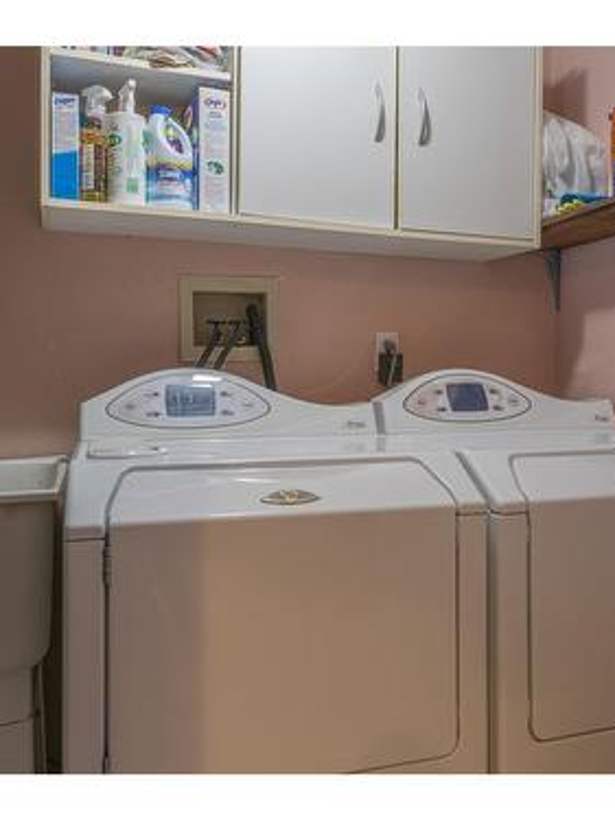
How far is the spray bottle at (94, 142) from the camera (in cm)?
163.0
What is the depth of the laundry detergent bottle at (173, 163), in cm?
167.4
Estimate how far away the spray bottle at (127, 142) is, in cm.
163.3
